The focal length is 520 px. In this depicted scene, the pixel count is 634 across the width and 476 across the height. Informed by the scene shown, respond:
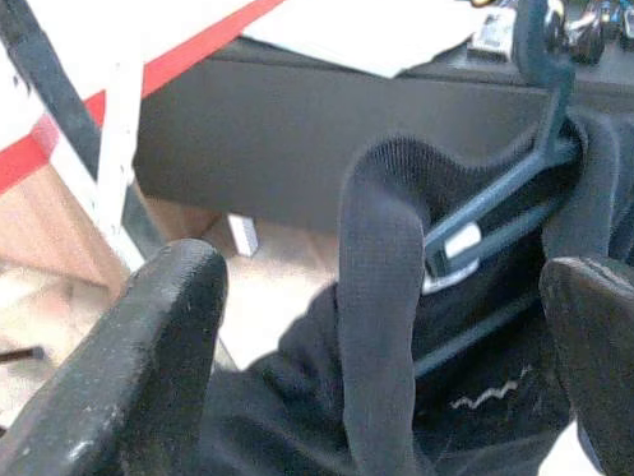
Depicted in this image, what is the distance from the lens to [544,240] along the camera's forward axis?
174 millimetres

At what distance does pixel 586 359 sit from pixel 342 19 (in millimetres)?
743

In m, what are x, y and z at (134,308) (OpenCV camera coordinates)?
(-0.025, 0.010, 0.072)

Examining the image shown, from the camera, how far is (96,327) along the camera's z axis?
0.235 feet

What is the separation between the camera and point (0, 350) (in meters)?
1.04

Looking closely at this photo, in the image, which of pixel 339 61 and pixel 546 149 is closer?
pixel 546 149

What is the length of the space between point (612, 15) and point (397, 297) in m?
0.79

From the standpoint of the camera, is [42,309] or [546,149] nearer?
[546,149]

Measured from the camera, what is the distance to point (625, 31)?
67.2 centimetres

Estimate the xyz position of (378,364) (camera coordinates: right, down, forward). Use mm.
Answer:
(17, 34, 141)

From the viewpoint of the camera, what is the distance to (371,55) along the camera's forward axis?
65.2 centimetres

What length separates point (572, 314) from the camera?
0.289 ft

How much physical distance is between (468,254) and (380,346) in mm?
51

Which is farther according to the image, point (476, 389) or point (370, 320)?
point (476, 389)

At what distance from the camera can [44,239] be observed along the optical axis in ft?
3.37

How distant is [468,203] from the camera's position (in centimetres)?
15.9

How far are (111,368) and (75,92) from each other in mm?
217
